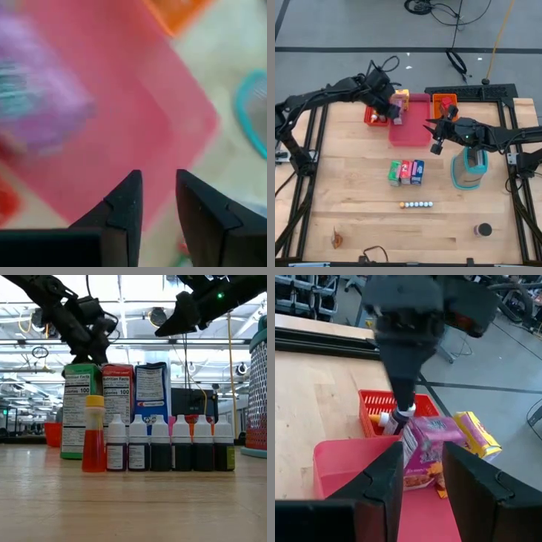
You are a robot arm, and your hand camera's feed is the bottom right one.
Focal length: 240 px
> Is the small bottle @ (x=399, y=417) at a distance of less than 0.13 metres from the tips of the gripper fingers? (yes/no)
no
